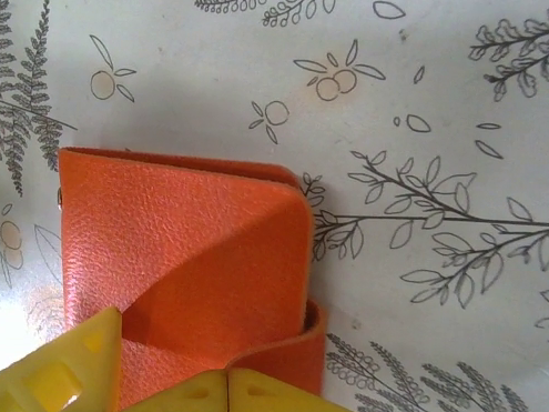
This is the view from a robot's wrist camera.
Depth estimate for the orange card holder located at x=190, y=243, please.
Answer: About 0.105 m
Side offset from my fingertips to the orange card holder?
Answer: 0.009 m to the left
